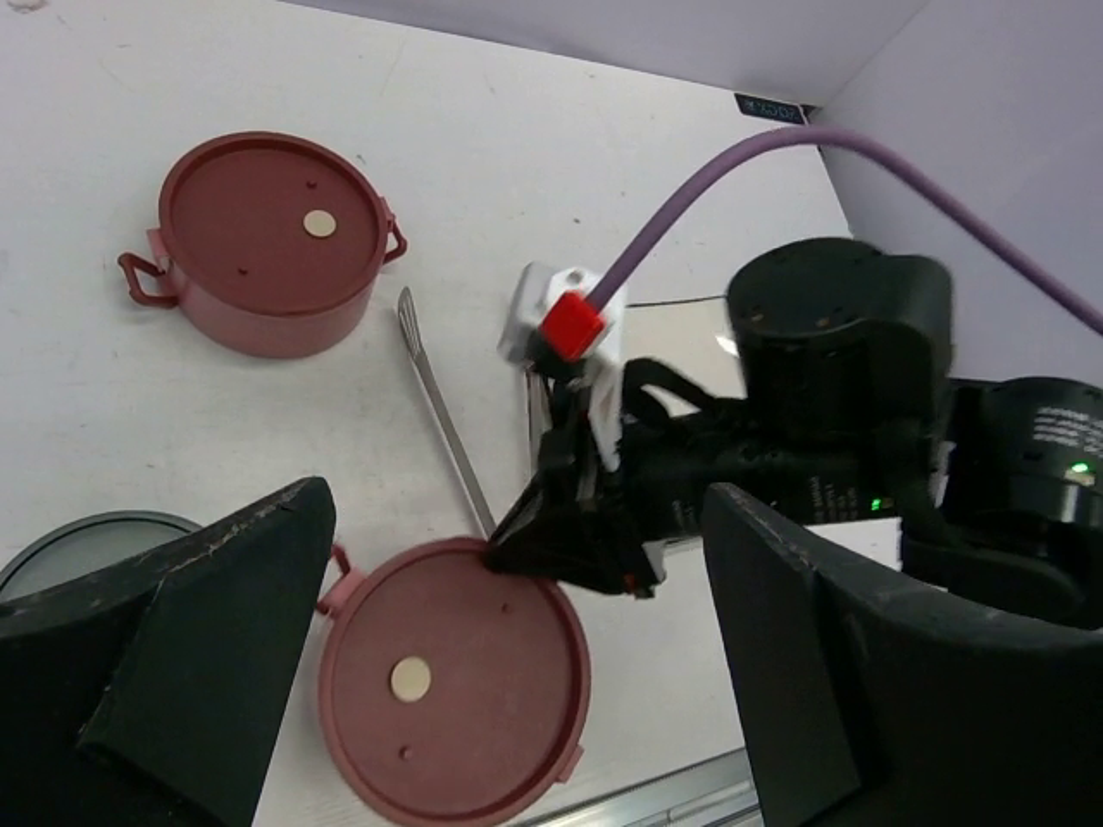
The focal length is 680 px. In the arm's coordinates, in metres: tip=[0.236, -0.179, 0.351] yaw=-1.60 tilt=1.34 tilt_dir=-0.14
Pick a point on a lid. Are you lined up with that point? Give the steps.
Lid: pixel (457, 664)
Where the gripper would land if it went straight down: (344, 626)
Gap right in the picture ≈ 0.062 m
Gap up in the picture ≈ -0.014 m
Picture right, in the arm's axes = (cos(yaw), sin(yaw)) = (cos(-1.60), sin(-1.60)) = (-0.029, -1.000)
Picture up, in the arm's axes = (-sin(yaw), cos(yaw)) = (1.000, -0.029)
Move = gap right × picture right + gap up × picture up = 0.062 × (-0.029, -1.000) + (-0.014) × (1.000, -0.029) = (-0.016, -0.062) m
Target = tip + move = (0.236, -0.179) + (-0.016, -0.062) = (0.220, -0.241) m
Distance to move = √((-0.016)² + (-0.062)²) = 0.064 m
Lined up (within 0.02 m)? 0.064 ≥ 0.02, so no
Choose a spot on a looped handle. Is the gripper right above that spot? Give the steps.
Looped handle: pixel (131, 262)
Where the gripper would land if it went straight down: (344, 626)
Gap right in the picture ≈ -0.154 m
Gap up in the picture ≈ 0.235 m
Picture right, in the arm's axes = (cos(yaw), sin(yaw)) = (cos(-1.60), sin(-1.60)) = (-0.029, -1.000)
Picture up, in the arm's axes = (-sin(yaw), cos(yaw)) = (1.000, -0.029)
Move = gap right × picture right + gap up × picture up = -0.154 × (-0.029, -1.000) + 0.235 × (1.000, -0.029) = (0.239, 0.147) m
Target = tip + move = (0.236, -0.179) + (0.239, 0.147) = (0.475, -0.032) m
Distance to move = √(0.239² + 0.147²) = 0.281 m
Lined up (within 0.02 m)? 0.281 ≥ 0.02, so no
